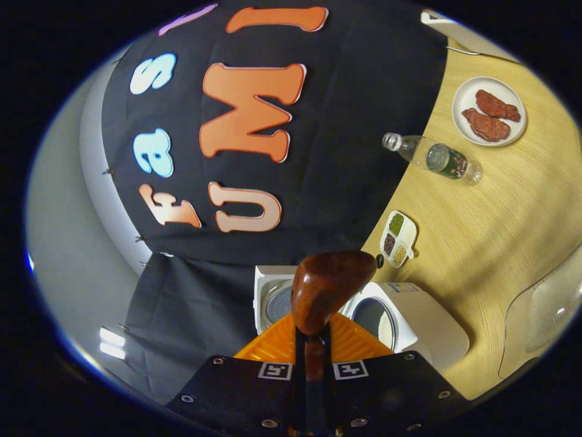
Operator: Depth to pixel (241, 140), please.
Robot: Looks like 591 millimeters.
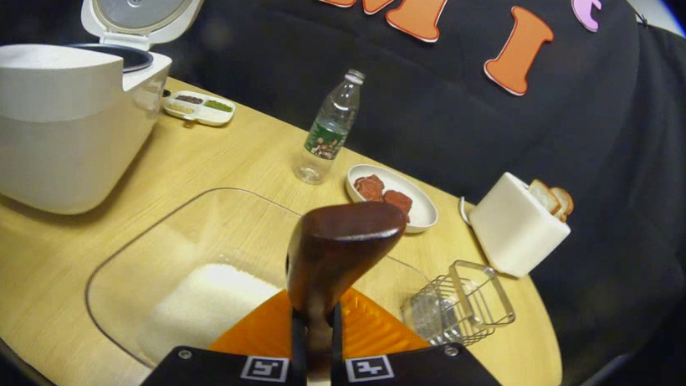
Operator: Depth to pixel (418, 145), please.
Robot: Looks like 787 millimeters.
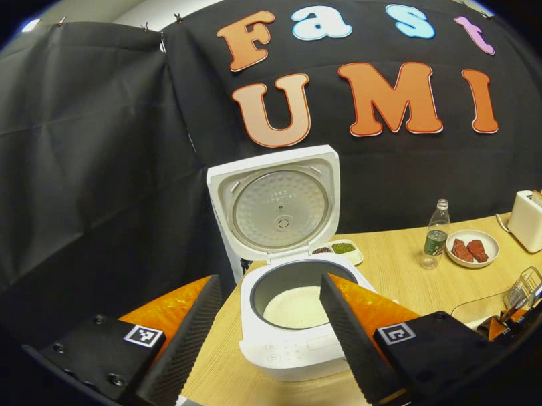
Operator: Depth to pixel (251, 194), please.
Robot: Looks like 387 millimeters.
